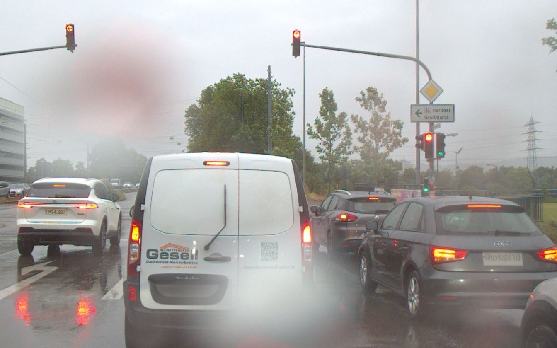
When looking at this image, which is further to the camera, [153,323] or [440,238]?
[440,238]

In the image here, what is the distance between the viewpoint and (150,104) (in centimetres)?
581

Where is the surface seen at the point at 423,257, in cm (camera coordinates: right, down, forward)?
(161, 89, 756)

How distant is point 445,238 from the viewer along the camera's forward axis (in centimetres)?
753

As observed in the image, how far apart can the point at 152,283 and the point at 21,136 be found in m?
9.34

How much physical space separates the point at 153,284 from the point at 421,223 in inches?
128

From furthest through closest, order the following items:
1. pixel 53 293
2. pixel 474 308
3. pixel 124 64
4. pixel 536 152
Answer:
pixel 536 152 > pixel 53 293 > pixel 474 308 > pixel 124 64

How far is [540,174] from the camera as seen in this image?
2280 centimetres

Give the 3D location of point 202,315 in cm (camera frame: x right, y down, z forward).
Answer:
(-64, 114, 561)

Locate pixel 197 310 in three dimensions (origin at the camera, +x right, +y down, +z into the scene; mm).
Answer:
(-696, 1106, 5660)

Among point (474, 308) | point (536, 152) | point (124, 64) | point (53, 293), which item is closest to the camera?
point (124, 64)

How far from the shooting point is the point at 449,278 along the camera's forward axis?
7362mm

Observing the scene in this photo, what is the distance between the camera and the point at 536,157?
75.0 feet

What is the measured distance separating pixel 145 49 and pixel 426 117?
1901cm

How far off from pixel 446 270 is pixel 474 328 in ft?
2.13

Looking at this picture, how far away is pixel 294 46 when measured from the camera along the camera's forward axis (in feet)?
75.4

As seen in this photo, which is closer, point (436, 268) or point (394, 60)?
point (436, 268)

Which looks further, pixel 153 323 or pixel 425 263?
pixel 425 263

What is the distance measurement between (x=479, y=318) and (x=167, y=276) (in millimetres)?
3618

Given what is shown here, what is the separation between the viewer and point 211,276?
18.7ft

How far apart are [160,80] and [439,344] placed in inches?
161

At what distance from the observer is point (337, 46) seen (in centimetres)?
2359

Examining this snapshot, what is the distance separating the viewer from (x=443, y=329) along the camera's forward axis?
730 cm
